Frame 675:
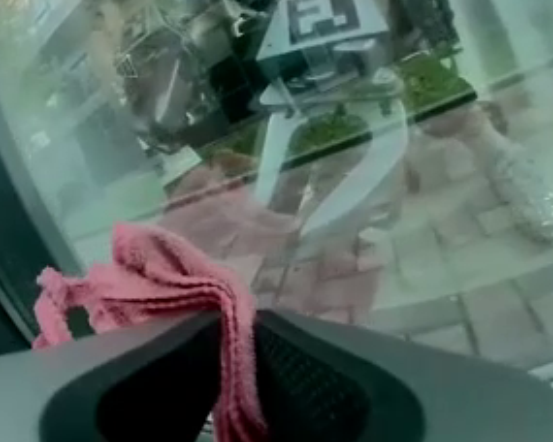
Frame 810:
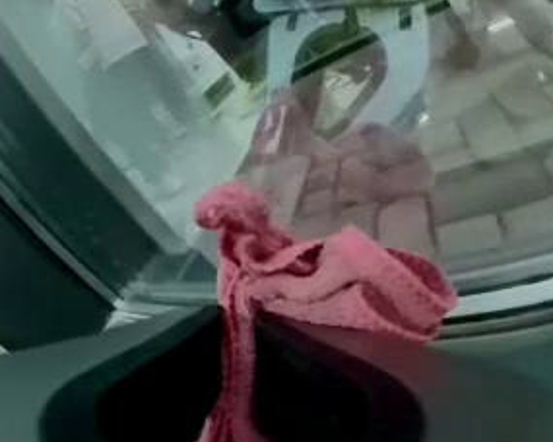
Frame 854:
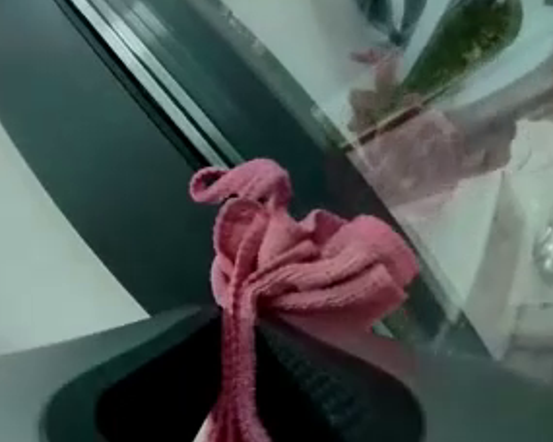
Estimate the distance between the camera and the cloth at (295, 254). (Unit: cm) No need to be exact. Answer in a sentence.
The estimated depth of the cloth at (295, 254) from the camera is 11 cm.

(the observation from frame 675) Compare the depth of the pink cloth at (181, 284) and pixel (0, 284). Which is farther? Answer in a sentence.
Between the pink cloth at (181, 284) and pixel (0, 284), the greater distance from the camera belongs to pixel (0, 284).

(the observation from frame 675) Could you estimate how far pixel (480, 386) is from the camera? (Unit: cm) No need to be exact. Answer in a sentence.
The distance from the camera to pixel (480, 386) is 6 cm.

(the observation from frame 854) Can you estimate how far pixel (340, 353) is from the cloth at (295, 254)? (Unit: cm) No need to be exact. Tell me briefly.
Straight-line distance, the cloth at (295, 254) to pixel (340, 353): 4 cm.

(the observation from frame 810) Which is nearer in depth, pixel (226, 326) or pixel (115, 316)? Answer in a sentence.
Between pixel (226, 326) and pixel (115, 316), the one closer to the camera is pixel (226, 326).

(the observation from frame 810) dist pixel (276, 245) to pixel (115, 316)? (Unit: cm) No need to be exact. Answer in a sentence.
The vector from pixel (276, 245) to pixel (115, 316) has a length of 24 cm.

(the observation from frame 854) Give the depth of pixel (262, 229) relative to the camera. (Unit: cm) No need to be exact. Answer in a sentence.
Judging by eye, pixel (262, 229) is 11 cm from the camera.

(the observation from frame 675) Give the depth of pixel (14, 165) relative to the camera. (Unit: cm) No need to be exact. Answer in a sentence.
Seen from the camera, pixel (14, 165) lies at a depth of 30 cm.

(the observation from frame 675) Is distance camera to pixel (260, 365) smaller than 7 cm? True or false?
False.

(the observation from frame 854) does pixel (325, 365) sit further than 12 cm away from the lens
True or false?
False.

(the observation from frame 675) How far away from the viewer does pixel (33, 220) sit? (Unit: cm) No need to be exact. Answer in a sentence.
The distance from the camera to pixel (33, 220) is 32 cm.

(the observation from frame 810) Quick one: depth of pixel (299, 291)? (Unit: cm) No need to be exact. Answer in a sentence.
Seen from the camera, pixel (299, 291) lies at a depth of 11 cm.

